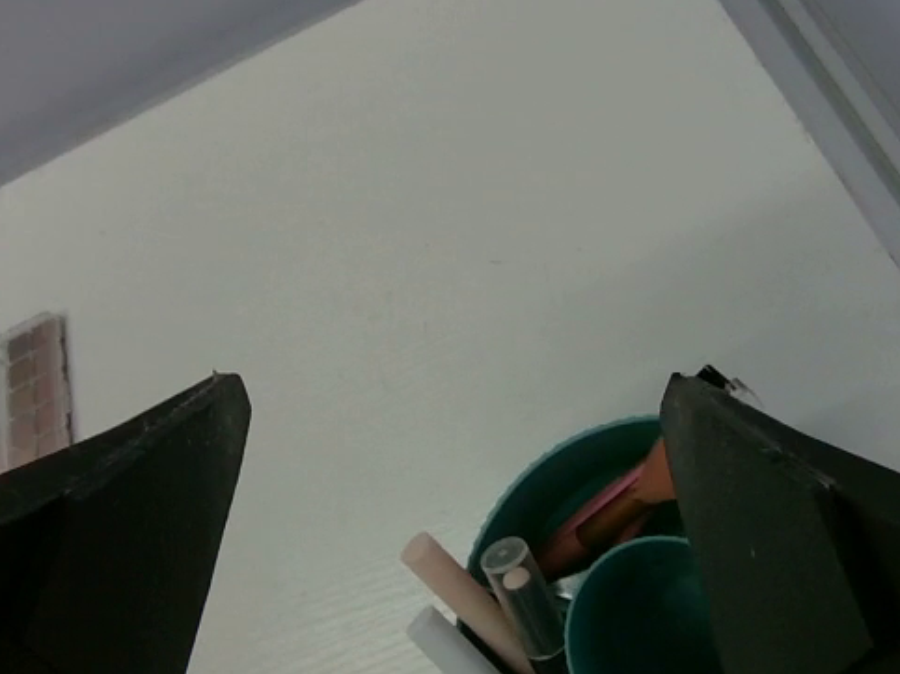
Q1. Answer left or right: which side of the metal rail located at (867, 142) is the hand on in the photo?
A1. left

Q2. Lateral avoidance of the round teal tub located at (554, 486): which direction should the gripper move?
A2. left

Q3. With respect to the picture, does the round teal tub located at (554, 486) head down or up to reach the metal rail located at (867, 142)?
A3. up

